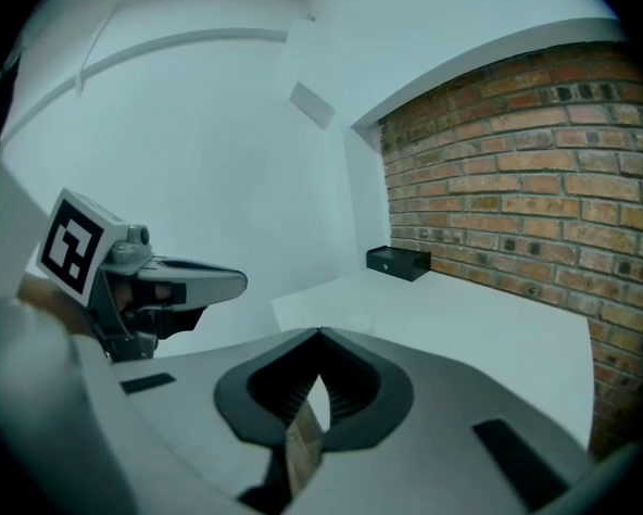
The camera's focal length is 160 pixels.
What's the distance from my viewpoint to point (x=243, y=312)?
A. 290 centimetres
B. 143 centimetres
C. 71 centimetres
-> C
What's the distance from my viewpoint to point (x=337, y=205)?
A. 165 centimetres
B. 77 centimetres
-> B
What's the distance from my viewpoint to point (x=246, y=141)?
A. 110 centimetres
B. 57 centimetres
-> B
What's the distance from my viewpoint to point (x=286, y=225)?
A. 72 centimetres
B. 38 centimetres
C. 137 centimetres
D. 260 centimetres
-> A
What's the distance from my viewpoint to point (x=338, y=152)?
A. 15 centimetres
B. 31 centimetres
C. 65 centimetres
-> C
